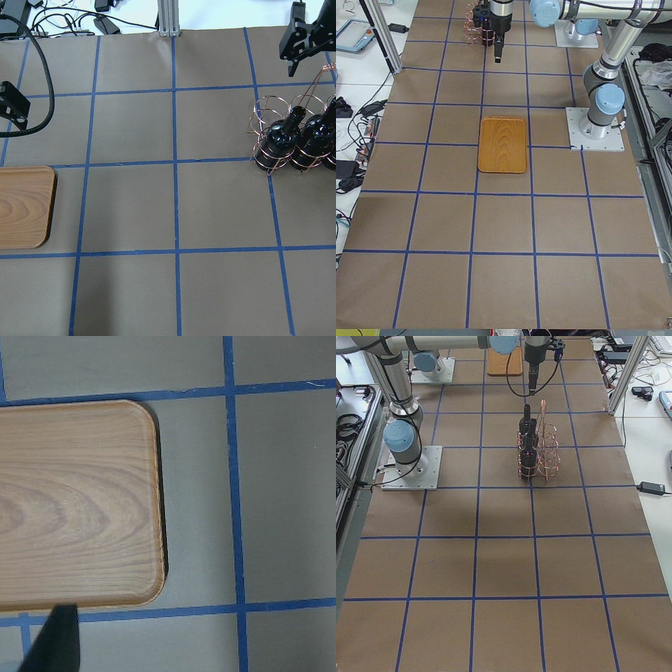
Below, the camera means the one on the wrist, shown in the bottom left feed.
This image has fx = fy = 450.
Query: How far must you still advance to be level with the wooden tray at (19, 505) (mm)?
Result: Approximately 330 mm.
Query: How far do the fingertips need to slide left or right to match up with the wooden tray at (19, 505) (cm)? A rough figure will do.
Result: 19 cm left.
